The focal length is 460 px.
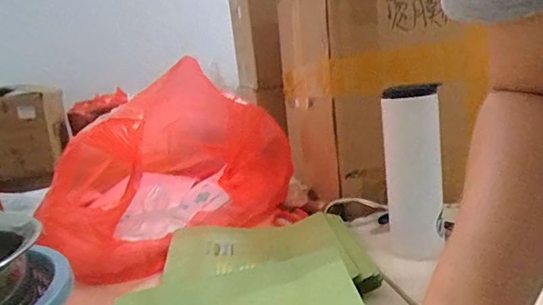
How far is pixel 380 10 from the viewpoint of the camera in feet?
2.21

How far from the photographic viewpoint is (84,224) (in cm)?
57.8

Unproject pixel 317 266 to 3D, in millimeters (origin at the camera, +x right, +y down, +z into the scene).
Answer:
(48, 118, 477)

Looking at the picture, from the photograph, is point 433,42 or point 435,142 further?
point 433,42

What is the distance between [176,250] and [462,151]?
46.5 cm

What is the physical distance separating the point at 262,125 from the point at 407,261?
1.196 ft

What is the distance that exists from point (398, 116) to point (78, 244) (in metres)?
0.43

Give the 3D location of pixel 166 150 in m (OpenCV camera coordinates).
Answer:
(-0.214, -0.005, 0.942)

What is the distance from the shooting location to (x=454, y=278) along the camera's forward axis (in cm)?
23.1

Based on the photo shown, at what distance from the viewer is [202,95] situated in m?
0.95

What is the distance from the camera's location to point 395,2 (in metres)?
0.68

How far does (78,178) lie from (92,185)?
0.215 feet

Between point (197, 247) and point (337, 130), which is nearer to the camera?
point (197, 247)

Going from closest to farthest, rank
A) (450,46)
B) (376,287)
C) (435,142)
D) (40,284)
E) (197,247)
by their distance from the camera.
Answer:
(40,284) → (376,287) → (435,142) → (197,247) → (450,46)

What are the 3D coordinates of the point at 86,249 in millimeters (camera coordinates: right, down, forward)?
(-240, 125, 599)

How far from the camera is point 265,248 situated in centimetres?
64.0

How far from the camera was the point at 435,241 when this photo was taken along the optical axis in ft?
1.92

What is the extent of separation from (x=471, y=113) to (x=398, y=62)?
0.478 feet

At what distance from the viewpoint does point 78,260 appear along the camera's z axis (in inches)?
23.61

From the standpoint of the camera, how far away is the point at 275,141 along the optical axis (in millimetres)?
846

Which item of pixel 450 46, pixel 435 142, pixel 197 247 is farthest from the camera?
pixel 450 46

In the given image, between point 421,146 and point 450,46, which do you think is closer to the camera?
point 421,146

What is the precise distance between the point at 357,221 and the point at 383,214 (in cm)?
4.5
